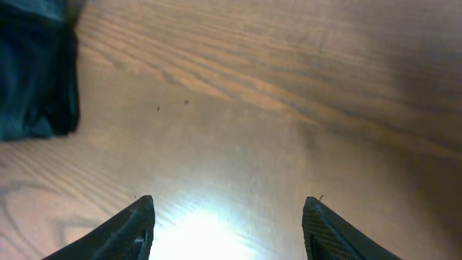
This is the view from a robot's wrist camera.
(1) Report the distance the black garment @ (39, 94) lies ahead of the fingertips along the gripper's heading. I need it in centimetres.
Solution: about 22.9 cm
(2) In which lateral direction, left or right, does the black garment sit relative to the gripper?
Solution: left
